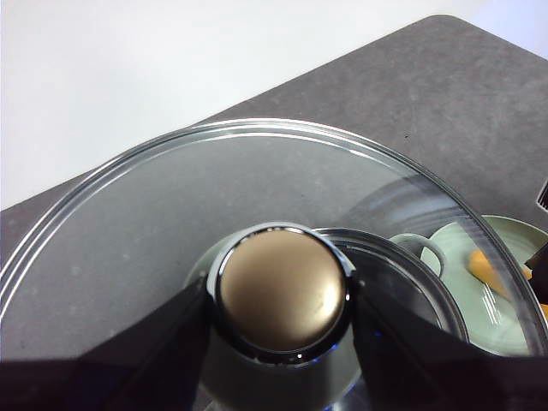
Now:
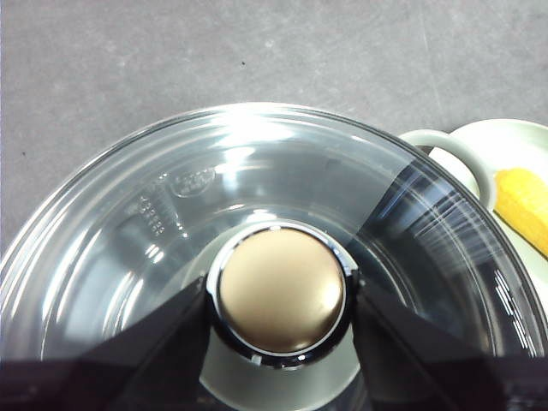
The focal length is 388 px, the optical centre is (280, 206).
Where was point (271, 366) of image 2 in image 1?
moved
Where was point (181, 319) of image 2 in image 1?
on the gripper
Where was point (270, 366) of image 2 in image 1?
moved
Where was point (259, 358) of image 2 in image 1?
moved
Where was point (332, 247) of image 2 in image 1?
moved
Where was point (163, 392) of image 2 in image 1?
on the gripper
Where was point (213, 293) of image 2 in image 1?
moved
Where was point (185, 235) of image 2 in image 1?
hidden
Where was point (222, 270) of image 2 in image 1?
moved
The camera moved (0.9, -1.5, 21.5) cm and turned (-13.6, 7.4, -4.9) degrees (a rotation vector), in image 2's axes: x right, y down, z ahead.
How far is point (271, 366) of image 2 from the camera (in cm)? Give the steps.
Match in image 1: it moved, so can't triangulate
Estimated depth ≈ 10.5 cm
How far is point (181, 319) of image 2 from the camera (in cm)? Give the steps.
Match in image 1: it moves with the camera, so can't triangulate
Estimated depth ≈ 10.0 cm
